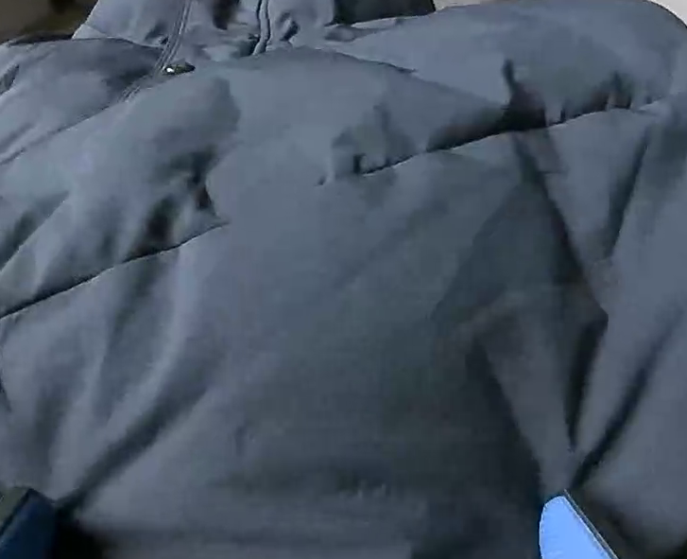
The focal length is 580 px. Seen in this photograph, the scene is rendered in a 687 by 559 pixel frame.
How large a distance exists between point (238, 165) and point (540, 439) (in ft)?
0.288

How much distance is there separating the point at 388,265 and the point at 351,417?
0.101ft

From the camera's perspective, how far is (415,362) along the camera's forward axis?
0.102m

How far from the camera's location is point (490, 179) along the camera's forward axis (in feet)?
0.398

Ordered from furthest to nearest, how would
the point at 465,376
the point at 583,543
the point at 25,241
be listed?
the point at 25,241, the point at 465,376, the point at 583,543

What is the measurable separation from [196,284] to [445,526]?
64mm

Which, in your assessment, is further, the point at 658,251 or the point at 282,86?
the point at 282,86

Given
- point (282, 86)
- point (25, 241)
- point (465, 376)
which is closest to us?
point (465, 376)

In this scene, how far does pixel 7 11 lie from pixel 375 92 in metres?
1.639

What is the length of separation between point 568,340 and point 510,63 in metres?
0.079

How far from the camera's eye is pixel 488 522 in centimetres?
9.3

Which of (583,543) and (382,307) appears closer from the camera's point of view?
(583,543)

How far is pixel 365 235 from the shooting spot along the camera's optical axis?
0.374ft

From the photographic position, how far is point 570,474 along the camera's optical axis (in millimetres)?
100

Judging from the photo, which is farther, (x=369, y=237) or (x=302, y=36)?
(x=302, y=36)

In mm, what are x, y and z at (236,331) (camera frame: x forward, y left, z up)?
(103, 19, -9)

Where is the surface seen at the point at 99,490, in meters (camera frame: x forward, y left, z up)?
(0.095, 0.045, -0.039)

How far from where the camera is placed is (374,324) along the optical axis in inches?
4.10

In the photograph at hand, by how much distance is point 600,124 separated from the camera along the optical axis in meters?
0.133

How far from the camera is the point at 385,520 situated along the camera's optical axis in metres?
0.089

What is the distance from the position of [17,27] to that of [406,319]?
5.594 ft

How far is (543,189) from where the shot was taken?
124 millimetres

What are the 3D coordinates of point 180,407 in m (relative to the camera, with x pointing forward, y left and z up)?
(0.098, 0.029, -0.022)
